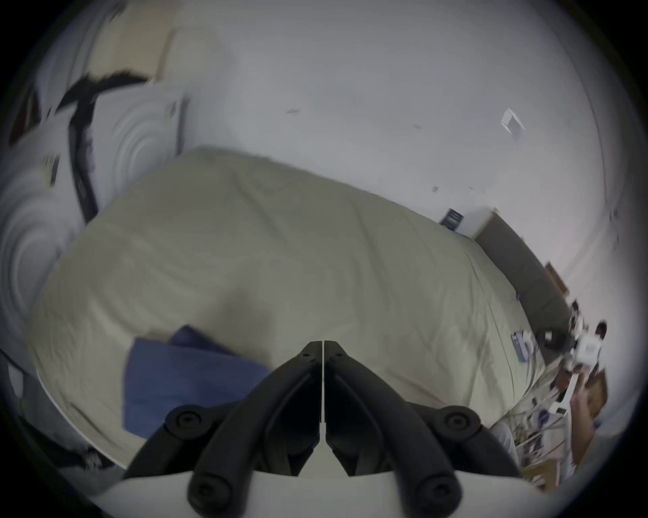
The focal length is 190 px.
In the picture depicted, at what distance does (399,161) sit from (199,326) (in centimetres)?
105.5

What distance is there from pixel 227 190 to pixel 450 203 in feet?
3.959

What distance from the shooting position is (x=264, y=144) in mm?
832

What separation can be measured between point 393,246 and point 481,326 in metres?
0.446

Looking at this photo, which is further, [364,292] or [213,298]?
[364,292]

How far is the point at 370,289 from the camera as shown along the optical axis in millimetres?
466

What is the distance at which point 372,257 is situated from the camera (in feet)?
1.858

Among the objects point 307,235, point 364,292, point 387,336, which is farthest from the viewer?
point 307,235

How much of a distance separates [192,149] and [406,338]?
1.313m

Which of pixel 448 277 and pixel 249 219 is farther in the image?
pixel 448 277

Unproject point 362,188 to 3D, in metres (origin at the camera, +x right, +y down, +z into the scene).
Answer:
(0.213, -0.394, 1.002)

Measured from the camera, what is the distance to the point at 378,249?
61.3cm

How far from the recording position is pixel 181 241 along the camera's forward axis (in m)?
0.377

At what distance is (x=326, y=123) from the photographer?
755mm

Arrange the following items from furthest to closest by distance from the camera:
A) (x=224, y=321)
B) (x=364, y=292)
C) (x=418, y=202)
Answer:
(x=418, y=202), (x=364, y=292), (x=224, y=321)

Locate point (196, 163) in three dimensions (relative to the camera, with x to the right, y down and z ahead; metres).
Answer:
(-0.601, -0.457, 0.700)

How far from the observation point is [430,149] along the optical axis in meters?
0.800

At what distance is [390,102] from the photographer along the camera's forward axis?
66.2 centimetres

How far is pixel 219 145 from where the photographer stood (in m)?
0.815

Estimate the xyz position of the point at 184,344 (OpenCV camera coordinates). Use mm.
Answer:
(-226, 137, 237)

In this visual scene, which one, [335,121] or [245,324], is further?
[335,121]

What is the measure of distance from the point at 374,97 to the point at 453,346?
39.96 inches

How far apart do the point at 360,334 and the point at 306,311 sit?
119mm
